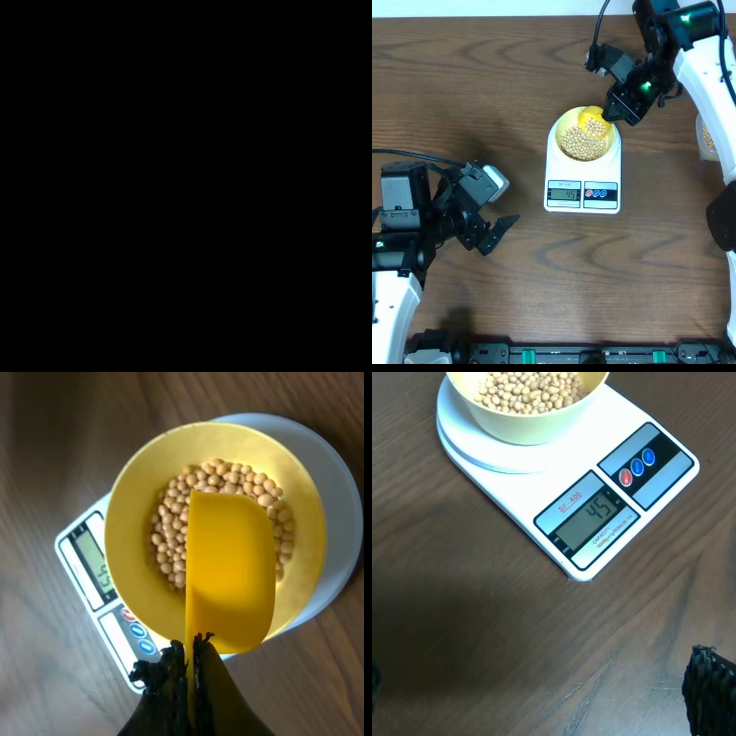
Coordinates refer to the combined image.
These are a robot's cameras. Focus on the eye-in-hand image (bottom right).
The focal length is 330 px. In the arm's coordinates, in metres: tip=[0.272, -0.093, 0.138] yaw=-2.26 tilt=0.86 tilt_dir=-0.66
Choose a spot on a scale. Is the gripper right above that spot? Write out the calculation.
Scale: at (511, 468)
Spot straight below the gripper: (538, 684)
Error right in the image ≈ -0.021 m
Error up in the image ≈ 0.154 m
Image right, in the arm's axes = (cos(yaw), sin(yaw)) = (cos(-2.26), sin(-2.26)) = (-0.636, -0.772)
Image up, in the arm's axes = (-sin(yaw), cos(yaw)) = (0.772, -0.636)
Move = error right × image right + error up × image up = -0.021 × (-0.636, -0.772) + 0.154 × (0.772, -0.636) = (0.132, -0.082) m
Goal = tip + move = (0.272, -0.093) + (0.132, -0.082) = (0.404, -0.175) m
Length of the move = √(0.132² + (-0.082)²) = 0.155 m
Lined up (within 0.02 m)? 0.155 ≥ 0.02, so no
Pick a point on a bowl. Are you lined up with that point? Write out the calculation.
Bowl: at (527, 422)
Spot straight below the gripper: (538, 684)
Error right in the image ≈ -0.006 m
Error up in the image ≈ 0.155 m
Image right, in the arm's axes = (cos(yaw), sin(yaw)) = (cos(-2.26), sin(-2.26)) = (-0.636, -0.772)
Image up, in the arm's axes = (-sin(yaw), cos(yaw)) = (0.772, -0.636)
Move = error right × image right + error up × image up = -0.006 × (-0.636, -0.772) + 0.155 × (0.772, -0.636) = (0.123, -0.094) m
Goal = tip + move = (0.272, -0.093) + (0.123, -0.094) = (0.395, -0.187) m
Length of the move = √(0.123² + (-0.094)²) = 0.155 m
Lined up (within 0.02 m)? 0.155 ≥ 0.02, so no
